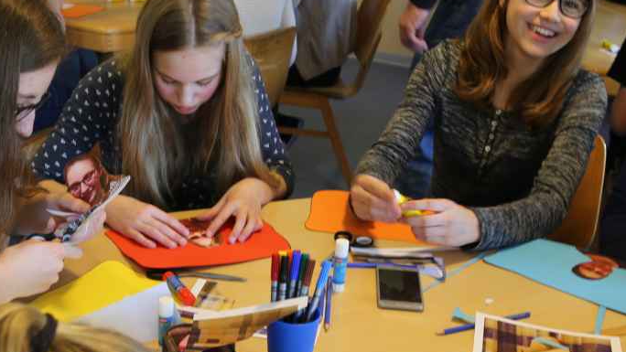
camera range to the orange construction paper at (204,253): 6 ft.
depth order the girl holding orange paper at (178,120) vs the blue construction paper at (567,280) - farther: The girl holding orange paper.
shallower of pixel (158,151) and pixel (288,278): Pixel (288,278).
